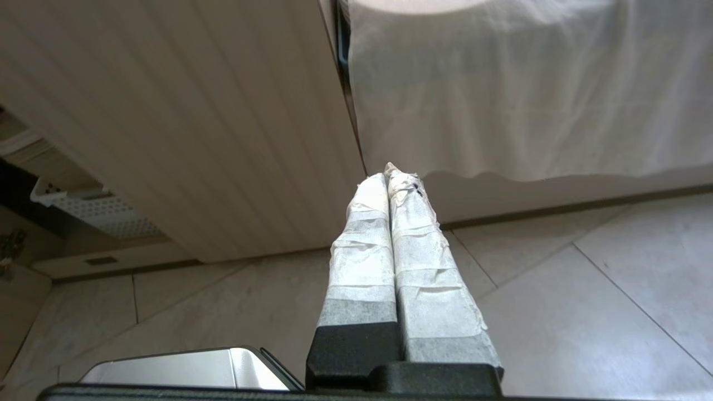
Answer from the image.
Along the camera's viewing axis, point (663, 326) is 23.7 inches out.
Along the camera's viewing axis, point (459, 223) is 30.3 inches out.
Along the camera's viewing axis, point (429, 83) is 17.7 inches out.
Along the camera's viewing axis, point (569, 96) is 18.7 inches out.
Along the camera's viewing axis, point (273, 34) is 14.4 inches out.
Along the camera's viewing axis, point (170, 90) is 16.5 inches out.
